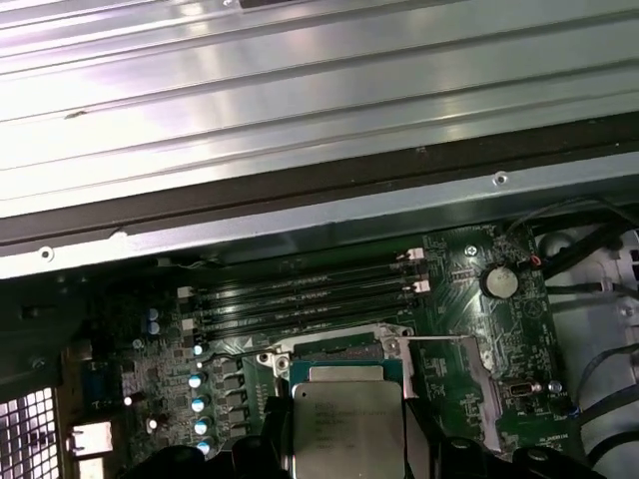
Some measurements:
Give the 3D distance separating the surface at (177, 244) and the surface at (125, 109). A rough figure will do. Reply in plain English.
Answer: That's roughly 24 centimeters.
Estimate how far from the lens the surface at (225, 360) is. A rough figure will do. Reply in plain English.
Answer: Close to 26 centimeters.
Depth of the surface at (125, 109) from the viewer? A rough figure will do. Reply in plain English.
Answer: I'd estimate 31 centimeters.
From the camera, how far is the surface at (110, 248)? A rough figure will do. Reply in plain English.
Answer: Approximately 12 centimeters.
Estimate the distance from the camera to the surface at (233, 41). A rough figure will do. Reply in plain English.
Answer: Roughly 31 centimeters from the viewpoint.
